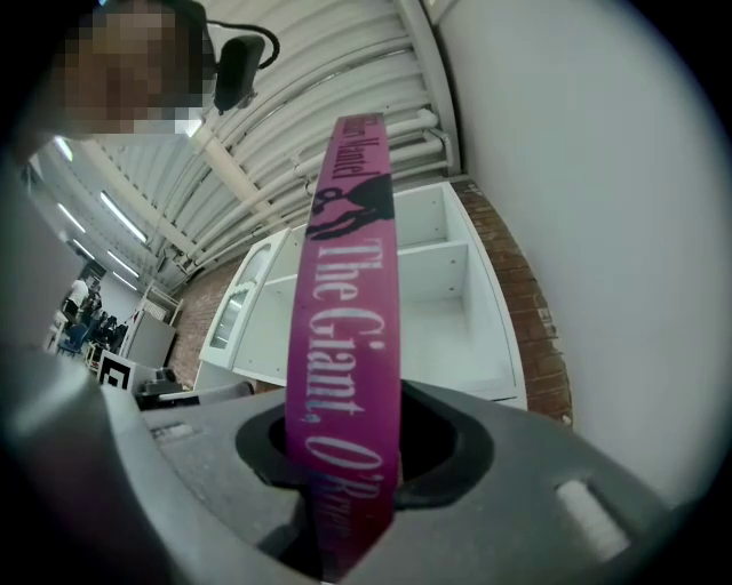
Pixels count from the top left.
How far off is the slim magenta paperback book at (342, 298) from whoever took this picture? I'd say 0.066 m.
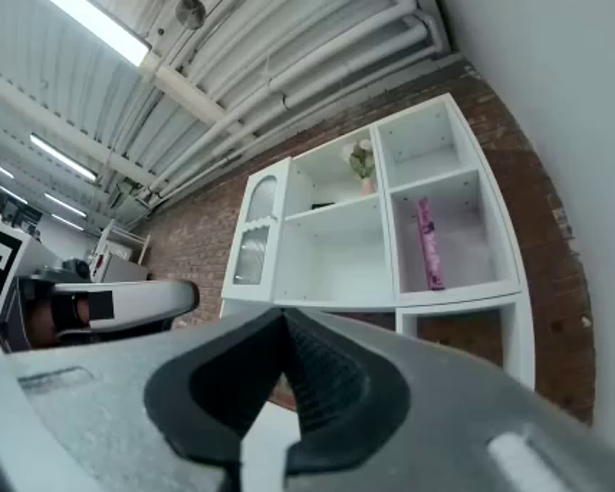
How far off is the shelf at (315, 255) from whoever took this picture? I'd say 1.026 m.
